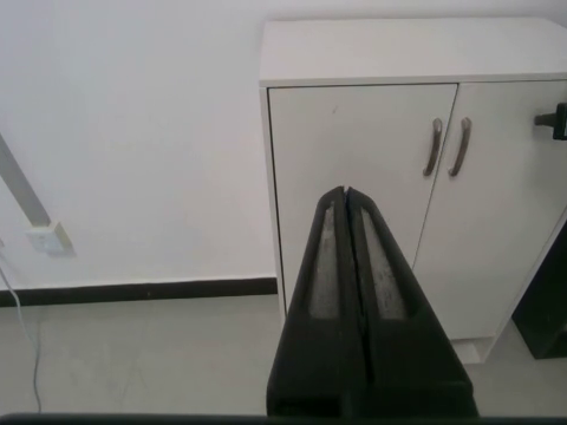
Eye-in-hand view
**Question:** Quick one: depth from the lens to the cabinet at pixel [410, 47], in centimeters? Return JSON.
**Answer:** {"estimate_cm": 58.7}

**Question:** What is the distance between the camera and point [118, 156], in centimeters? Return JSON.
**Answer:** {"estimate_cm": 92.1}

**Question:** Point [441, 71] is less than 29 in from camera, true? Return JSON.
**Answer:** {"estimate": true}

